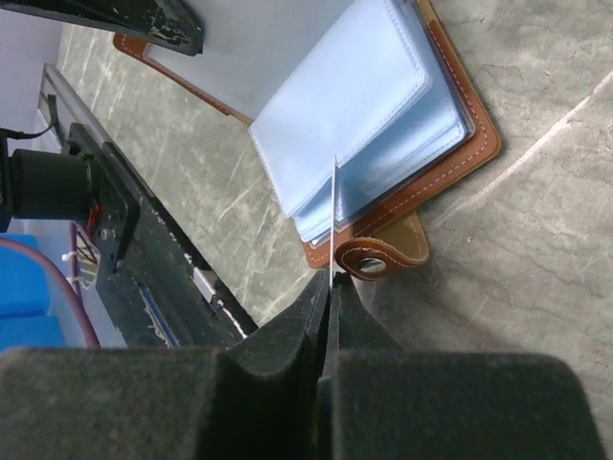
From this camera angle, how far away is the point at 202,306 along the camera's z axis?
28.3 centimetres

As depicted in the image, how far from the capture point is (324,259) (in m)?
0.190

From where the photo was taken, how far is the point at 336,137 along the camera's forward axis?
0.538 feet

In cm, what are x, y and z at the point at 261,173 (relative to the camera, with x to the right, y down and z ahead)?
(-2.5, -3.1, 23.8)

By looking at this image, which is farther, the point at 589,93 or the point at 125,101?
the point at 125,101

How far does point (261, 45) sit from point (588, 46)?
120 mm

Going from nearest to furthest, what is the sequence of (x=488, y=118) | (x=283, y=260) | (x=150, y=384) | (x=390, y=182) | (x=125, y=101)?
1. (x=150, y=384)
2. (x=488, y=118)
3. (x=390, y=182)
4. (x=283, y=260)
5. (x=125, y=101)

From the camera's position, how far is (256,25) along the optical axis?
16.7cm

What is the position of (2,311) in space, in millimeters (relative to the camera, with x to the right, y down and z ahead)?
(-354, 96, 523)

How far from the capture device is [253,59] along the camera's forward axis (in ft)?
0.591

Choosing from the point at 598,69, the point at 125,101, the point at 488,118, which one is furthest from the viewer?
the point at 125,101

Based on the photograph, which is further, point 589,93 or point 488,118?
point 488,118

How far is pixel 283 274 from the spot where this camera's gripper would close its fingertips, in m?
0.076

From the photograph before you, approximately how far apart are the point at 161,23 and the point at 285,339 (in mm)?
139

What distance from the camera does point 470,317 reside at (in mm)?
142

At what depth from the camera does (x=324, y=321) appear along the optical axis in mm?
98

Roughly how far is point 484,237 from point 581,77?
0.189 ft

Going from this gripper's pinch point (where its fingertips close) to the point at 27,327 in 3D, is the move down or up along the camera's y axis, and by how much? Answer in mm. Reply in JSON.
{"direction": "down", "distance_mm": 94}

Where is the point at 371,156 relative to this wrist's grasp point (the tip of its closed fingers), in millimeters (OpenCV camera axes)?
(15, -46, 7)

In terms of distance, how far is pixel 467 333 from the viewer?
0.143 metres

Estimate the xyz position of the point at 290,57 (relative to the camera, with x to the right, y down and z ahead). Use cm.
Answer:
(-0.6, -7.3, 17.6)

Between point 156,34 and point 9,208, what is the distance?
27.4 centimetres

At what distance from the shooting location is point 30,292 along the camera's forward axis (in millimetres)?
551

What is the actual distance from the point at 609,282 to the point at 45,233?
628mm

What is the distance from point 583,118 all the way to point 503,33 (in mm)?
42

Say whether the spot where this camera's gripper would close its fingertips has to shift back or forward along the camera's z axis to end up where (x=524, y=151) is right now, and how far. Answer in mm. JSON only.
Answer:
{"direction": "back", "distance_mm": 20}

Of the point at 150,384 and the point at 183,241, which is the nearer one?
the point at 150,384
